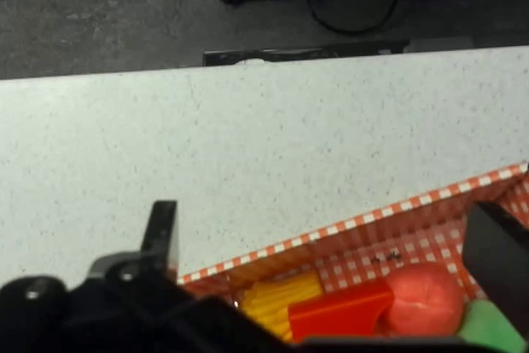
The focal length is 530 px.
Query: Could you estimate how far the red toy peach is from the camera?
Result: 12.8 inches
